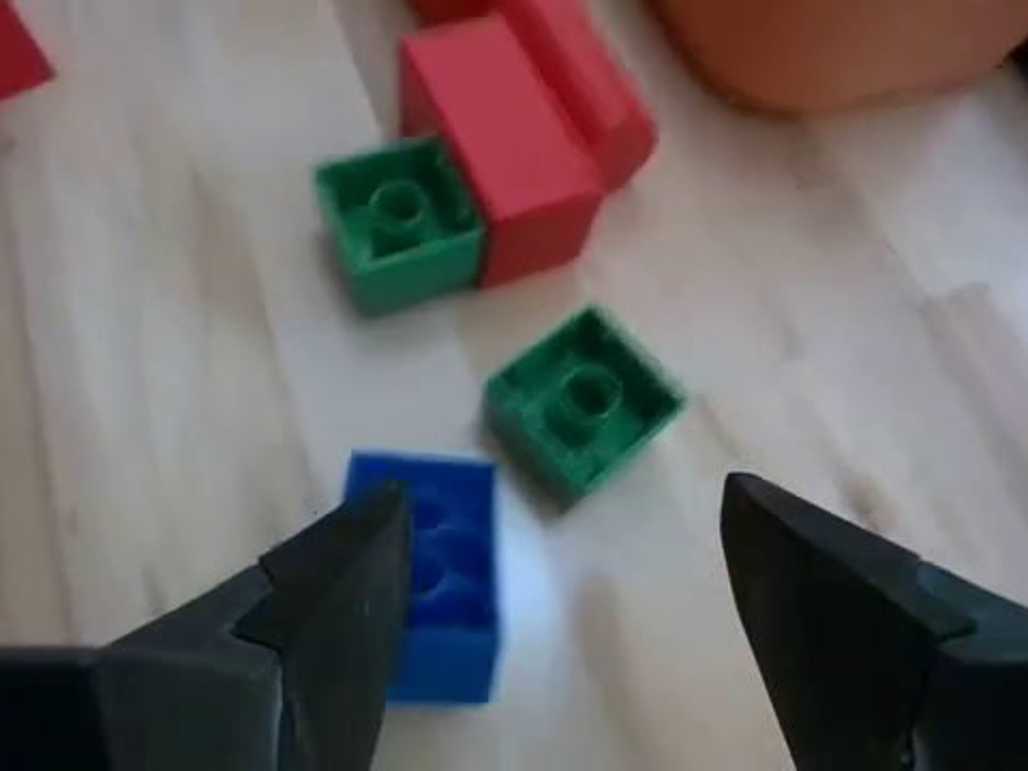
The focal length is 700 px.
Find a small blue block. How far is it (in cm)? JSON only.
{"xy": [435, 577], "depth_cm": 12.8}
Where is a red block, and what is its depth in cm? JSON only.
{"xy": [493, 142], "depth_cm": 16.6}
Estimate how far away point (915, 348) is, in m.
0.193
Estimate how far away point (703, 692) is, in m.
0.150
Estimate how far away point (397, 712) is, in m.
0.141
